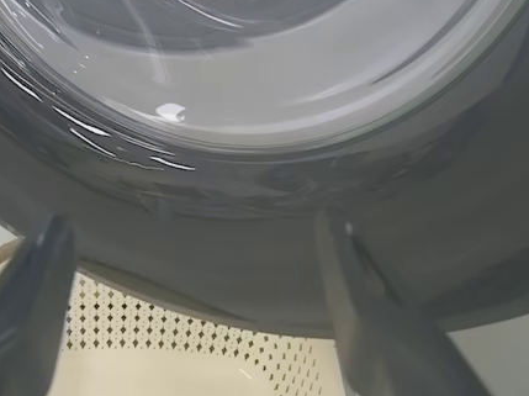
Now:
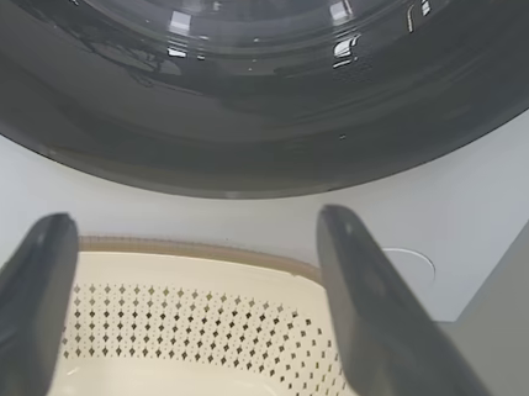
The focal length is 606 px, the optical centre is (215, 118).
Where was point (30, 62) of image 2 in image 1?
out of view
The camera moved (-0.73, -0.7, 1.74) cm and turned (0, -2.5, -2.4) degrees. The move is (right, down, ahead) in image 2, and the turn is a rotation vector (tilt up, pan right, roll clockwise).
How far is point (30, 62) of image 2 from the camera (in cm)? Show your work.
Same point in image 1: out of view, so can't triangulate
Depth by eye ≈ 34.6 cm
